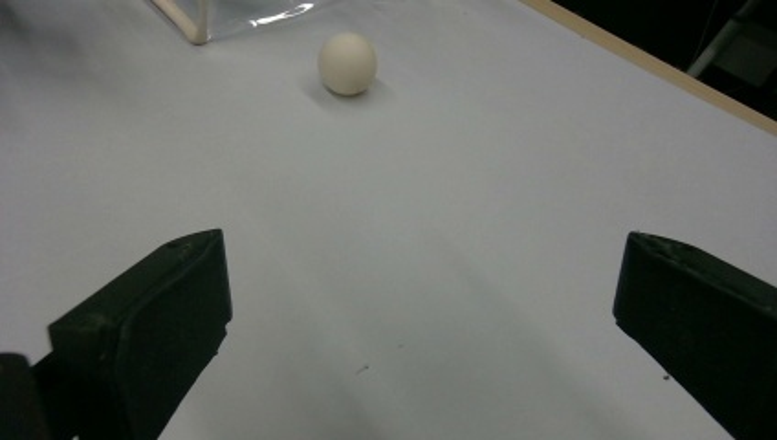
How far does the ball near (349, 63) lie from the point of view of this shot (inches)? It's 10.0 inches away.
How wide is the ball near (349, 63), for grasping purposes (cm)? Around 3.9 centimetres, I'd say.
